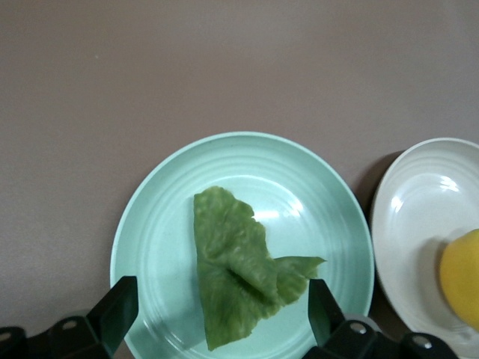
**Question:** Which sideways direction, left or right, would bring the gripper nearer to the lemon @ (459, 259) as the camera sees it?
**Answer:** right

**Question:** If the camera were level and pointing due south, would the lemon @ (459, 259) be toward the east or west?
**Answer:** west

